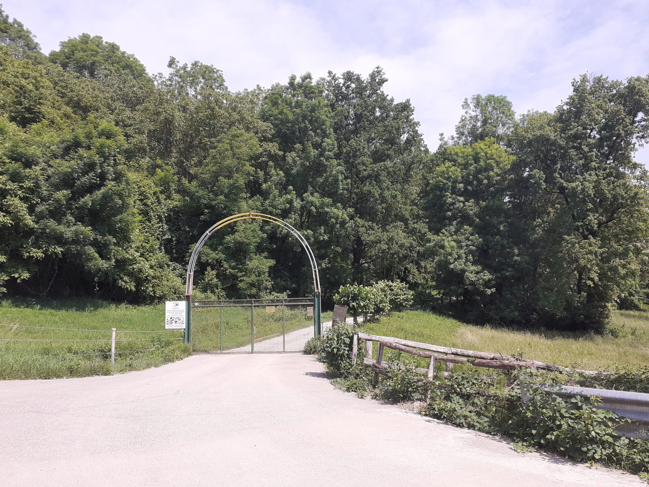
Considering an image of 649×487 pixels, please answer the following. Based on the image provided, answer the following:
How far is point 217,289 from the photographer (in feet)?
97.7

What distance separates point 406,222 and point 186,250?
21007 mm

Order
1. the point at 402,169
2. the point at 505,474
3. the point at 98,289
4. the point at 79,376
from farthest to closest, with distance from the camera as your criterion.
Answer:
the point at 402,169 → the point at 98,289 → the point at 79,376 → the point at 505,474

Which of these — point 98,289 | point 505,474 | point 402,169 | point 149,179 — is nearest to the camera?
point 505,474

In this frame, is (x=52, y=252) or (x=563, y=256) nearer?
(x=52, y=252)

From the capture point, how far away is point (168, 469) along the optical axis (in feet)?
15.5

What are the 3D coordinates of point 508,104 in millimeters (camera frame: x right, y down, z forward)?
(22432, -16959, 49750)

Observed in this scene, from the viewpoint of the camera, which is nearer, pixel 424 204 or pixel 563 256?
pixel 563 256

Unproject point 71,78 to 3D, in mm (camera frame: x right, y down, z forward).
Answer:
(-18928, -12356, 30562)

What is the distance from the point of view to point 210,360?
15.2 m

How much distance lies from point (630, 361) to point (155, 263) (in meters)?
26.5

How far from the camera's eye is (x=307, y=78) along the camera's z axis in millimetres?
39812

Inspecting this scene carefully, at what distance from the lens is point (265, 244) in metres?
33.5

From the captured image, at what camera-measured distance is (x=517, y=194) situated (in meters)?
36.7

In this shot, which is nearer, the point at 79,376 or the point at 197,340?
the point at 79,376

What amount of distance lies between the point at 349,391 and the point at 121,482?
5.87 meters

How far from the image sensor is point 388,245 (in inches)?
1438

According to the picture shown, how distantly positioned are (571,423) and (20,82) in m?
32.6

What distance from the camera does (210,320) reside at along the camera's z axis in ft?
63.6

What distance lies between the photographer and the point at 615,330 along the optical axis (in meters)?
31.1

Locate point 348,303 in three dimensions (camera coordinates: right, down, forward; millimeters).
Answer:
(1120, 2768, 18672)

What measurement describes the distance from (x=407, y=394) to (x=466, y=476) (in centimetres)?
369

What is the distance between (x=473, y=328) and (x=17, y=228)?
27746 millimetres
